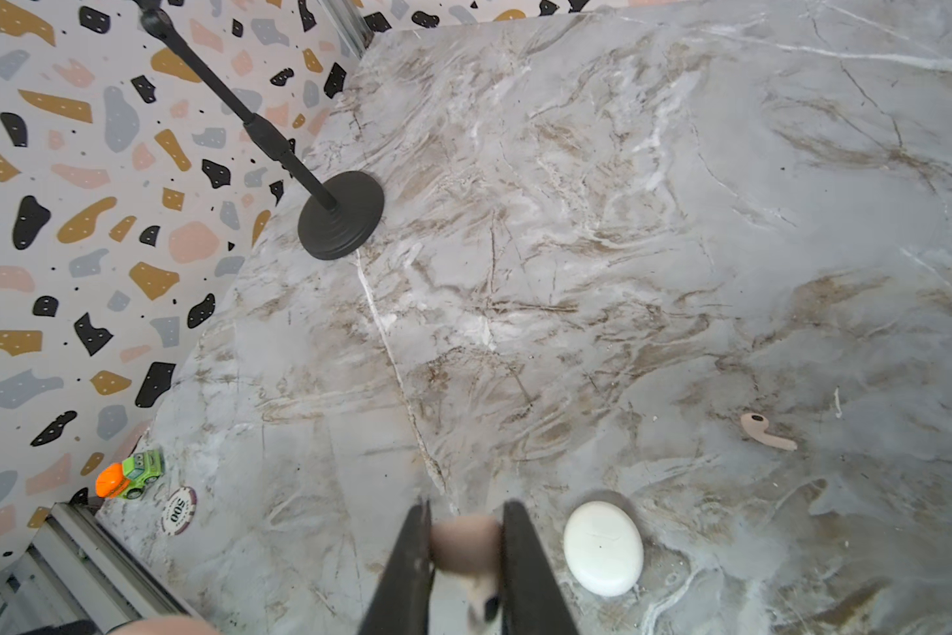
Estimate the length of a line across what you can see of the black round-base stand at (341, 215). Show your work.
True size ~ 11.4 cm
Edge pixels: (307, 251), (375, 180)
Size in the image = sqrt((375 - 307)**2 + (251 - 180)**2) = 98 px
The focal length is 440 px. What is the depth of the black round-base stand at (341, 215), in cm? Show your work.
Depth = focal length * true size / size in the image = 440 * 11.4 / 98 = 51.2 cm
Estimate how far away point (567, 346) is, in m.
0.366
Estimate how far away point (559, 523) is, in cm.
31.1
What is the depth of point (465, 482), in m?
0.347
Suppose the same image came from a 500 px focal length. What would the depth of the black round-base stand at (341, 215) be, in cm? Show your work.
Depth = focal length * true size / size in the image = 500 * 11.4 / 98 = 58.2 cm
